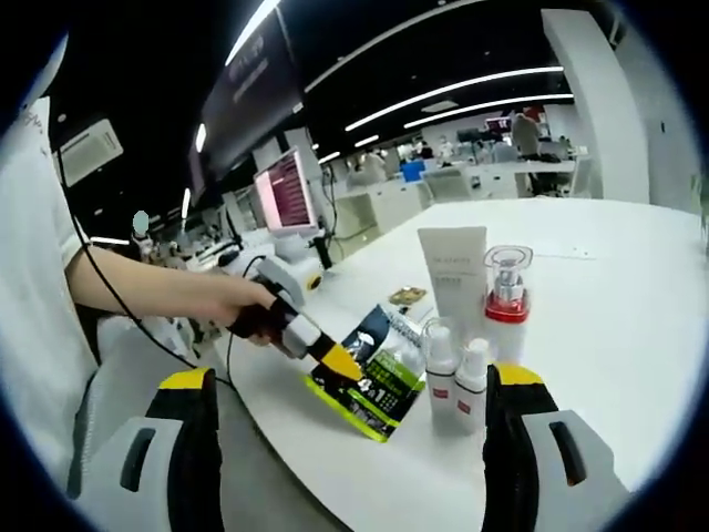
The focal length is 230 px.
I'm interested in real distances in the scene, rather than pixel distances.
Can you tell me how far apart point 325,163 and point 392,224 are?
9.971 ft

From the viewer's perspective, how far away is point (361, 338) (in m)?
0.27

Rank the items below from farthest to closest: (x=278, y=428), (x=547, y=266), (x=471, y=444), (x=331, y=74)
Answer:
1. (x=331, y=74)
2. (x=547, y=266)
3. (x=278, y=428)
4. (x=471, y=444)

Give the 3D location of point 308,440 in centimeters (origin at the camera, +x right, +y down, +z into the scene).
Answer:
(-5.0, 20.8, 22.2)

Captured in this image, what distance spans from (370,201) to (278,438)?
11.034 ft

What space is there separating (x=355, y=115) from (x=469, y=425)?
5.63 m

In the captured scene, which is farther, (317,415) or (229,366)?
(229,366)

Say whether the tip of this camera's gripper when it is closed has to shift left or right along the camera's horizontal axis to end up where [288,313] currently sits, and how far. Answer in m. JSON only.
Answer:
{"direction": "left", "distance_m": 0.080}

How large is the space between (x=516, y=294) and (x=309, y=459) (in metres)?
0.27

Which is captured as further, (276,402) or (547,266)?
(547,266)

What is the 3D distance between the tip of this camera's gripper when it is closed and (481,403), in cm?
11.5

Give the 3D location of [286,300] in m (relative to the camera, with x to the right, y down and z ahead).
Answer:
(-0.073, 0.038, 0.259)

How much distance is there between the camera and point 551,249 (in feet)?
1.31

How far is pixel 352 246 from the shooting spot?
3.56 metres

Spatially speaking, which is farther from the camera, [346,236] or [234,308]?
[346,236]

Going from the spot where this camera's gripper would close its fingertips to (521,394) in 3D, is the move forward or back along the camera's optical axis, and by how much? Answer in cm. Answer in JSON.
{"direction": "back", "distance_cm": 6.6}

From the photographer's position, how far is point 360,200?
3.70 metres

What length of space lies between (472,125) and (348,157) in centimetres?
309.1

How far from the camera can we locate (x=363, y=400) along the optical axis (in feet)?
0.75

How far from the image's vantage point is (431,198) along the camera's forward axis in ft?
6.77

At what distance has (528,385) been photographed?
6.6 cm

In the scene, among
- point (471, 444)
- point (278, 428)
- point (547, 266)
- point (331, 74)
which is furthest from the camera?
point (331, 74)

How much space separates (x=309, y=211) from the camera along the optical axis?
61.7 centimetres

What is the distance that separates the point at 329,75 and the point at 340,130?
2.16 m

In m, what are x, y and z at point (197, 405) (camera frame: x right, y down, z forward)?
(-0.058, 0.052, 0.063)

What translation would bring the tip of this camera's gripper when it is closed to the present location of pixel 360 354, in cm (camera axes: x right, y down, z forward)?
(0.0, 4.6, 13.2)

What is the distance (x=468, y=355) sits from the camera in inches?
5.67
